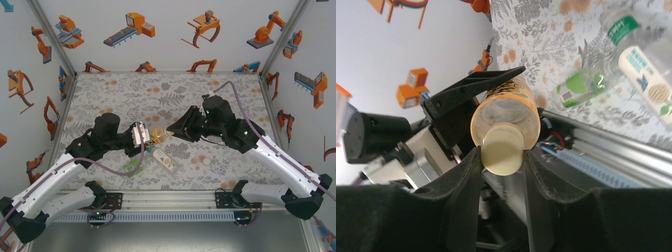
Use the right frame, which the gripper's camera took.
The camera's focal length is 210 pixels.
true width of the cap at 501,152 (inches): 1
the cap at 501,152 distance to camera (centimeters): 14
